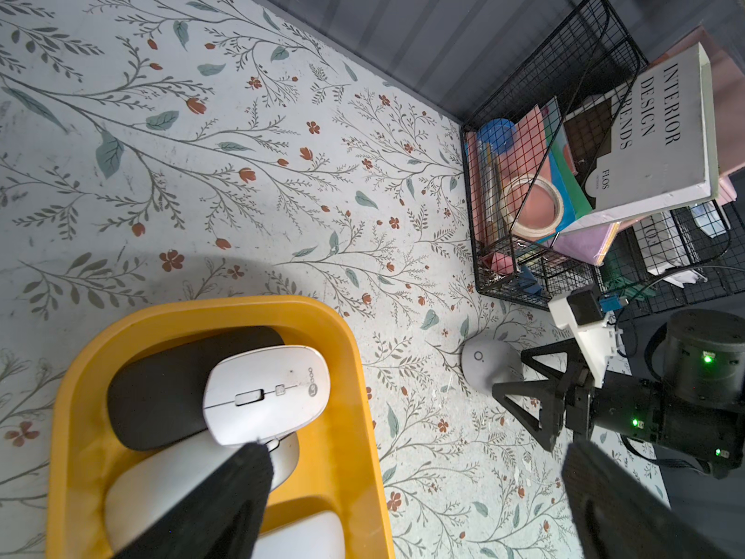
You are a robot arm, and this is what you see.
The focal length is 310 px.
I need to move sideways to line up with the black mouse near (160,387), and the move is 0.167 metres to the left.
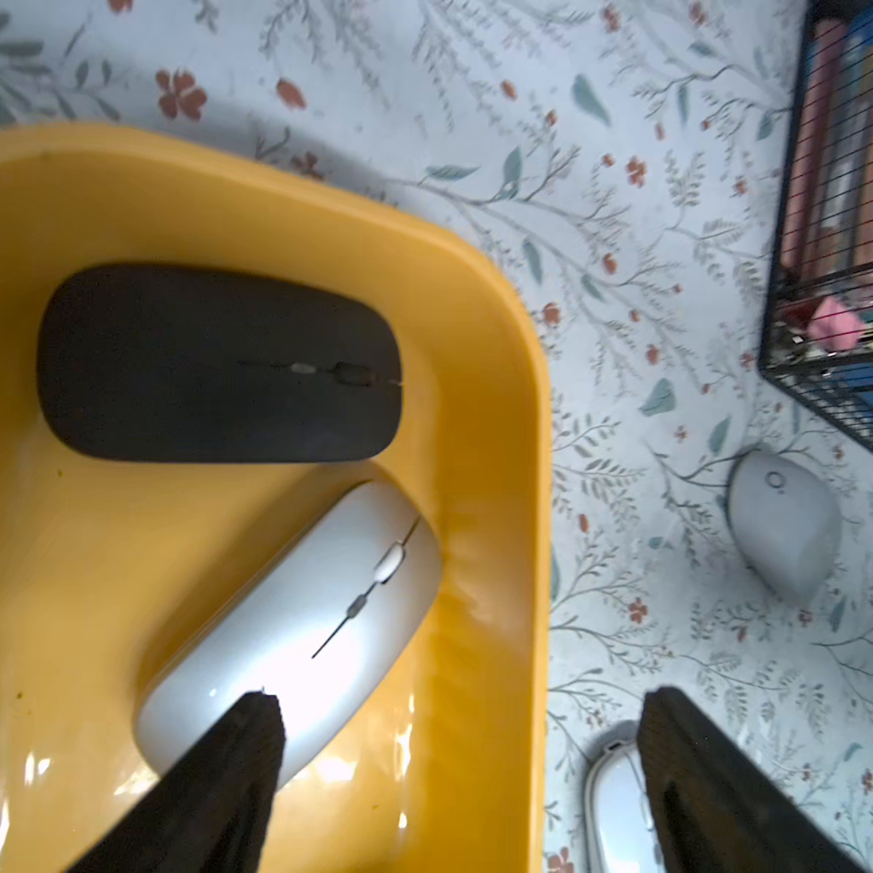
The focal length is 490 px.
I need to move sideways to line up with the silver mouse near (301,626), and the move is 0.048 metres to the left.
